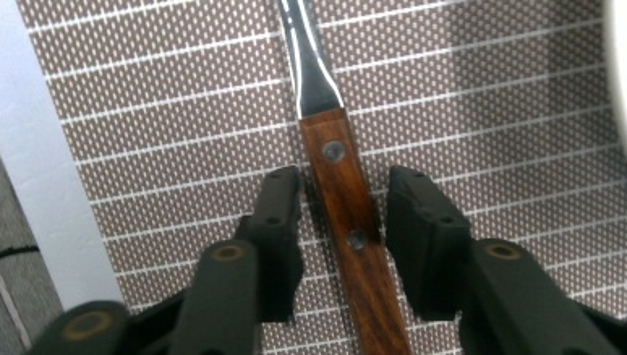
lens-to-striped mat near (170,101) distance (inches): 4.0
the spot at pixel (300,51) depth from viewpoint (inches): 3.8
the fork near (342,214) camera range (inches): 3.4
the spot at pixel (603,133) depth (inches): 4.3
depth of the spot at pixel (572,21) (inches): 4.0
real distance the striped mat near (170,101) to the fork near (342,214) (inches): 2.4
